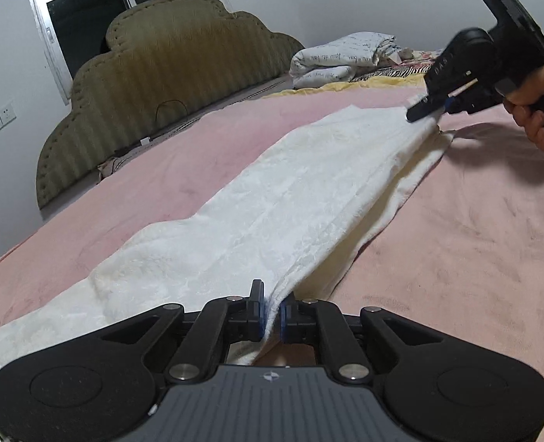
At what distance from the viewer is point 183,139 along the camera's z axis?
24.98 inches

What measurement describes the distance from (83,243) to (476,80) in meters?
0.513

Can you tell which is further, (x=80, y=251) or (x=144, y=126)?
(x=144, y=126)

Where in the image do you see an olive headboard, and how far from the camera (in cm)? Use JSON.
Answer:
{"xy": [157, 88], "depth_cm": 136.8}

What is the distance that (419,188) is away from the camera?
21.4 cm

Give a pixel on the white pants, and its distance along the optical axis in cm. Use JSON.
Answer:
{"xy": [274, 200], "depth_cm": 22.8}

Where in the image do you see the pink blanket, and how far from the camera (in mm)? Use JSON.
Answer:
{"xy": [467, 251], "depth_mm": 147}

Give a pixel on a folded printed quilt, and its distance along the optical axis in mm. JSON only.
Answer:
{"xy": [343, 59], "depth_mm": 845}

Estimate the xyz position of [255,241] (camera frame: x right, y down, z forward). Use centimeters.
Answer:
(-1.1, 1.4, 19.5)

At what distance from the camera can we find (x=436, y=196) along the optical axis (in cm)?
19.8

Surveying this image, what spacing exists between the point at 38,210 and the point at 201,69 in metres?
1.205

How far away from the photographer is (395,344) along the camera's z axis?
7.0cm

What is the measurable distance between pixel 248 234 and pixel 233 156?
0.227 meters

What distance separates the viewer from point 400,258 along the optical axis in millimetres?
166

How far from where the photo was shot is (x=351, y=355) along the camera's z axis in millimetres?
68

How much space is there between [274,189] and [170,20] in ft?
5.472

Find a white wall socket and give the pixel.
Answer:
(0, 117)

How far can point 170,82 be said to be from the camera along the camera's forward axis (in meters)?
1.404

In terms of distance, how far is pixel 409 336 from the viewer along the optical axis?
0.262 ft

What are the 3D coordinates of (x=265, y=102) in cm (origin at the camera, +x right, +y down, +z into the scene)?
(-1.5, -30.5, 69.7)

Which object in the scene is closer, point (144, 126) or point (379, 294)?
point (379, 294)

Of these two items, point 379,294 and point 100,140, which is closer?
point 379,294
